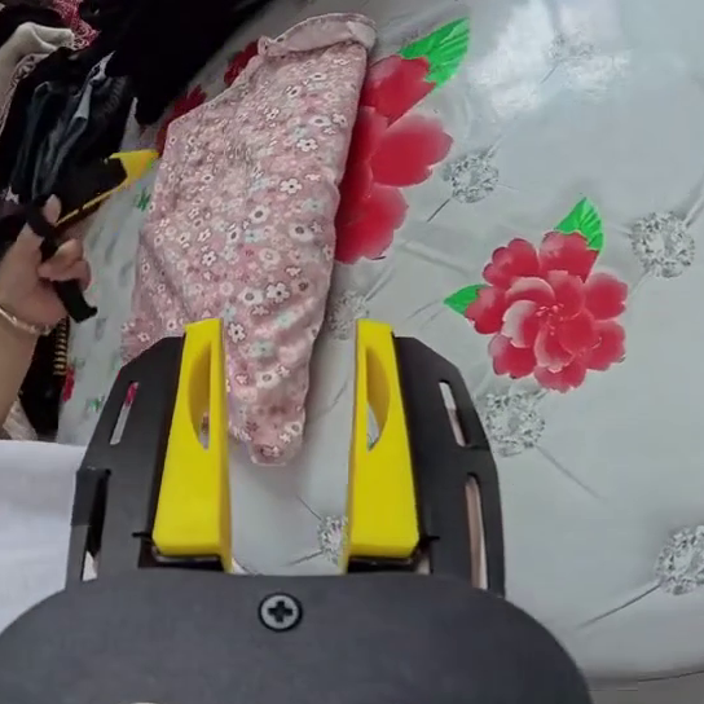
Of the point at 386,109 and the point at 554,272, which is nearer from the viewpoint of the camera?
the point at 554,272

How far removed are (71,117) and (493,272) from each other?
2.577ft

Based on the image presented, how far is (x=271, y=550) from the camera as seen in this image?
230 millimetres

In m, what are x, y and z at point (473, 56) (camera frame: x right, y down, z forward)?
(0.098, -0.202, 0.202)

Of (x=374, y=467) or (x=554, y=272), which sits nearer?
(x=374, y=467)

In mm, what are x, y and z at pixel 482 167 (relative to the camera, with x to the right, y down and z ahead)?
(82, -106, 197)

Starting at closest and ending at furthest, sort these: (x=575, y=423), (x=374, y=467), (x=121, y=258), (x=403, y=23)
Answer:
1. (x=374, y=467)
2. (x=575, y=423)
3. (x=403, y=23)
4. (x=121, y=258)

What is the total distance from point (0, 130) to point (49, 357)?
20.07 inches

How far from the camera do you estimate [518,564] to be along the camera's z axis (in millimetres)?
151

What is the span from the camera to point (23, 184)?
1.753 feet

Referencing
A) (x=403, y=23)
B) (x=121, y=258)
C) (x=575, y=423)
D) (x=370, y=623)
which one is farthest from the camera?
(x=121, y=258)

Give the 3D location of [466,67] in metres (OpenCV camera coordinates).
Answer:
(0.091, -0.192, 0.205)

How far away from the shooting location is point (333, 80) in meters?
0.251

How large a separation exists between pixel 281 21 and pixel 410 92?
27.0cm

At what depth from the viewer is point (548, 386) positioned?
168mm

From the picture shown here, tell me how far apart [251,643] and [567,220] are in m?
0.210

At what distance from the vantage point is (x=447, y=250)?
0.671ft

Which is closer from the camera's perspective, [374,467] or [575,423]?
[374,467]

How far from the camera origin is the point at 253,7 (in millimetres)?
364

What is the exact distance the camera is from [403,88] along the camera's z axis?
23.3cm

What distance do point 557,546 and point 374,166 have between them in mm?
251

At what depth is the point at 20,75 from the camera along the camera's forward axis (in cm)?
37.3
